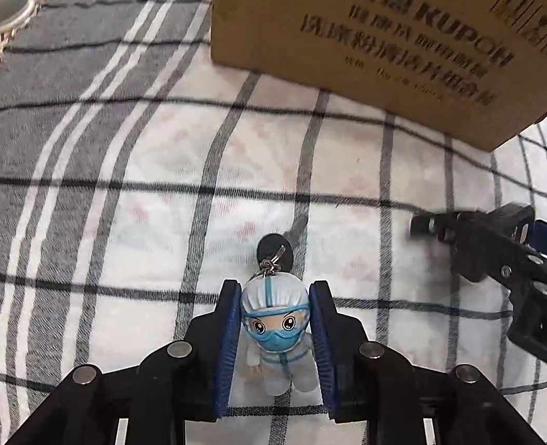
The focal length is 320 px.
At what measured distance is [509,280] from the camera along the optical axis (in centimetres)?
9.9

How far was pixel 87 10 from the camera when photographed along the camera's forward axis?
198mm

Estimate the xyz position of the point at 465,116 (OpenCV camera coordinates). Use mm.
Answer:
(135, -73, 187)

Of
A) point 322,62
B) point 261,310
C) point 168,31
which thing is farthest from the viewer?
point 168,31

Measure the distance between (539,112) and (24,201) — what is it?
1.110 ft

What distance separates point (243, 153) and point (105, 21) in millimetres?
173

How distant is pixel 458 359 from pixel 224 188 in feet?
0.580

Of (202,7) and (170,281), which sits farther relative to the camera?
(202,7)

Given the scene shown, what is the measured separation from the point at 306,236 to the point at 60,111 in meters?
0.178

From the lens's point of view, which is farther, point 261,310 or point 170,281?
point 170,281

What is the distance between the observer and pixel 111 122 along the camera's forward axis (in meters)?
0.172

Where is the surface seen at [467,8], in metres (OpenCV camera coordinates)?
(0.096, -0.104, 0.110)

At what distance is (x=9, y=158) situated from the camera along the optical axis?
15.3 centimetres

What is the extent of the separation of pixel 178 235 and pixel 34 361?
0.111 meters

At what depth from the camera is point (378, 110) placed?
20.8 cm

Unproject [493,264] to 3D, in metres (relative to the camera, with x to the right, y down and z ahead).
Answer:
(0.092, 0.019, 0.110)

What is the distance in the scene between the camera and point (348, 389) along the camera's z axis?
68mm

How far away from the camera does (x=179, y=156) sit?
173mm

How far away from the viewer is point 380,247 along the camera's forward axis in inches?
6.95

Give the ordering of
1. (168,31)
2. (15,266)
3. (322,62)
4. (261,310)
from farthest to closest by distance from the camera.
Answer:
(168,31)
(322,62)
(15,266)
(261,310)

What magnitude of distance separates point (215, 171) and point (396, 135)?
4.90 inches

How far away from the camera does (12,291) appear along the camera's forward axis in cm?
13.3

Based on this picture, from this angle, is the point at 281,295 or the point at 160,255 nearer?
the point at 281,295
